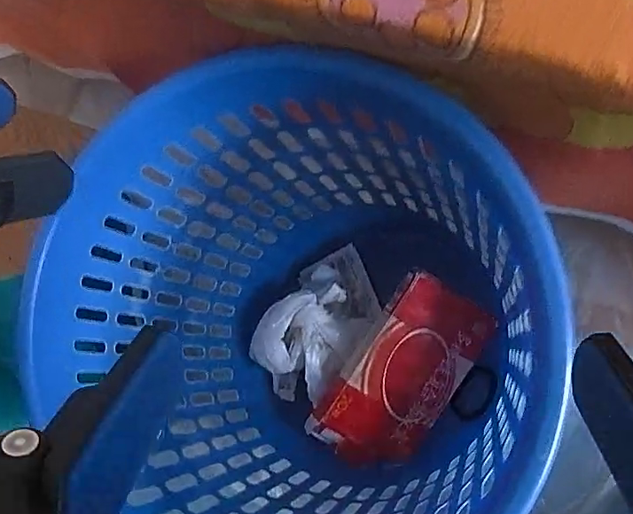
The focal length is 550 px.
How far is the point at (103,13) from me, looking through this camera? 237 mm.
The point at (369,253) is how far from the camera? 438 mm.
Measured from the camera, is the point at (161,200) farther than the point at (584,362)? Yes.
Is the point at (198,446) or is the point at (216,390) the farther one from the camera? The point at (216,390).
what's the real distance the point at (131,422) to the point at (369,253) 355 mm.
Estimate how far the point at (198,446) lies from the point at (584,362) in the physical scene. 280 mm.
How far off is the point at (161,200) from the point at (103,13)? 109 mm.
